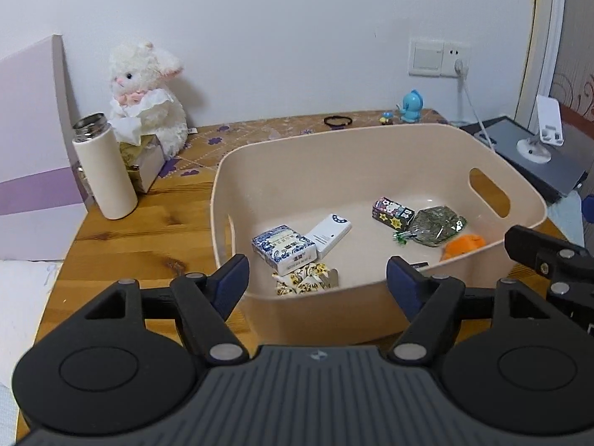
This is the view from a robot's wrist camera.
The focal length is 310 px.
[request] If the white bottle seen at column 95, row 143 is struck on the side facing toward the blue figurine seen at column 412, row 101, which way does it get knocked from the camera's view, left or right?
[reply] left
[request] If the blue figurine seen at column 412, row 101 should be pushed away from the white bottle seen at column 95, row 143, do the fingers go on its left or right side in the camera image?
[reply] left
